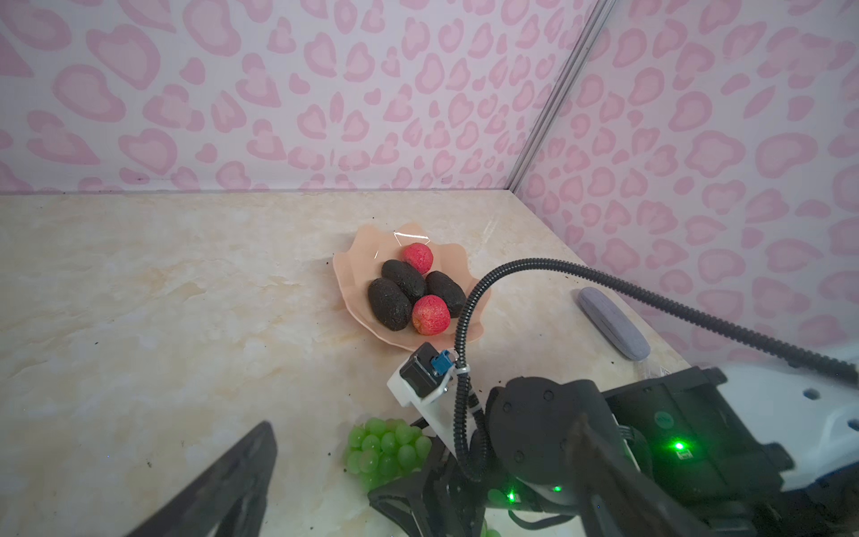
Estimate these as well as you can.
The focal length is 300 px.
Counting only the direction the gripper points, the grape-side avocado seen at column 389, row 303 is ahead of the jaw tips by 306 mm.
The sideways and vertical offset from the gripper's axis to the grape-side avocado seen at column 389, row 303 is 39 mm to the left and 149 mm down.
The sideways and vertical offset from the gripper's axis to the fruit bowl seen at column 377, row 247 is 68 mm to the left and 118 mm down.
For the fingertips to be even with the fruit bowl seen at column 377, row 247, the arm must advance 427 mm.
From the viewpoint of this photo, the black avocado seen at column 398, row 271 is 485 mm away.
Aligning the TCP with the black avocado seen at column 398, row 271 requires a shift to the left.
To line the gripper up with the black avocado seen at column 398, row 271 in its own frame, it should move 28 mm to the left and 134 mm down.
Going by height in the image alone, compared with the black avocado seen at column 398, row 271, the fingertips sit lower.
